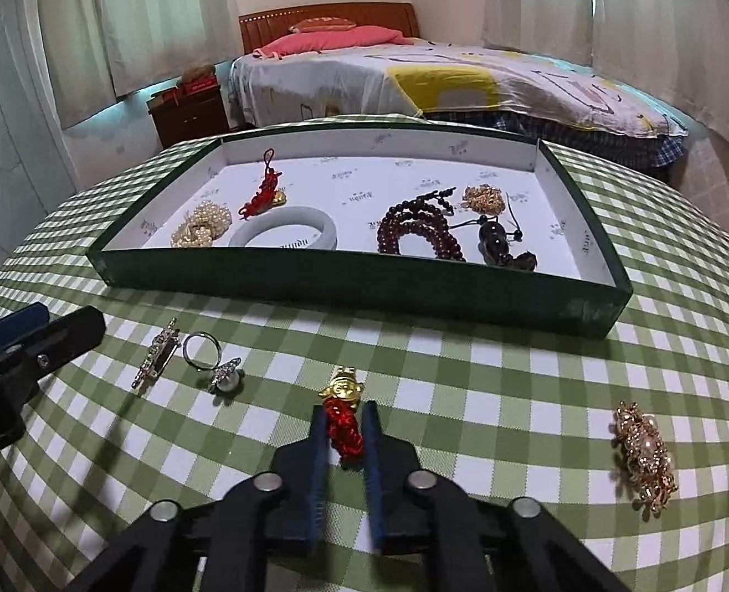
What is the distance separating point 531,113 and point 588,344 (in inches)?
24.67

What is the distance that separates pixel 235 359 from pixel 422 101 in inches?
20.03

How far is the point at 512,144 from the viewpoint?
272 mm

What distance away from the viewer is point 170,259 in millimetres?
166

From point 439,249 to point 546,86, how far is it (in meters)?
0.731

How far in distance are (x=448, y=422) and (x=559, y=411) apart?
0.050 meters

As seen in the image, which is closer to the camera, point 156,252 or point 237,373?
point 237,373

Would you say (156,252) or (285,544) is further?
(156,252)

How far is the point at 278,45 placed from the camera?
1.608 m

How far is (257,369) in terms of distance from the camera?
0.476ft

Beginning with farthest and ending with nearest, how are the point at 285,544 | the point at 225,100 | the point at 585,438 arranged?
the point at 225,100 > the point at 585,438 > the point at 285,544

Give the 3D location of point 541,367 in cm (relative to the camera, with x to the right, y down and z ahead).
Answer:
(8.0, 3.0, 13.6)

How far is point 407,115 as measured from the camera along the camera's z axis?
474 mm

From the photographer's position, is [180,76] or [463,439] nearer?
[463,439]

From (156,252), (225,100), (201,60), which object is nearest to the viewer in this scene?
(156,252)

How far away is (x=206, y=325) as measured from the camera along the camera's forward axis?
16.7cm

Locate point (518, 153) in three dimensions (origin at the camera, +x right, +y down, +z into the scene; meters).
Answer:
(0.144, -0.136, 0.274)

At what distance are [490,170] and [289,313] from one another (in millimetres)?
227

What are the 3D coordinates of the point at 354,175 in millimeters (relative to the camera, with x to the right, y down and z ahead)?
(-7, -104, 280)

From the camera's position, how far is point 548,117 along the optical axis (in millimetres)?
584

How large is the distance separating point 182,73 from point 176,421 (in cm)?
244.6

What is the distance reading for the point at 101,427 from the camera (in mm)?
122

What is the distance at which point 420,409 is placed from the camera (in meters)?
0.127
